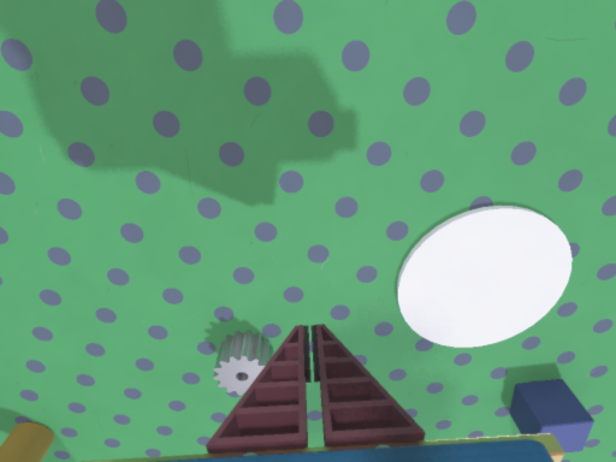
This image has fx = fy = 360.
the block at pixel [551, 413]/the surface at [189, 190] closer to camera = The surface at [189, 190]
the gear at pixel [241, 360] vs the surface at [454, 60] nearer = The surface at [454, 60]
the cylinder at pixel [27, 443] range from camera = 10.0 inches
sensor-to-coaster at pixel [484, 276] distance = 8.2 inches
more distant: the surface at [519, 246] or the surface at [400, 0] = The surface at [519, 246]
measured depth of the surface at [232, 224] = 7.6 inches
the surface at [53, 130] observed depth = 6.6 inches
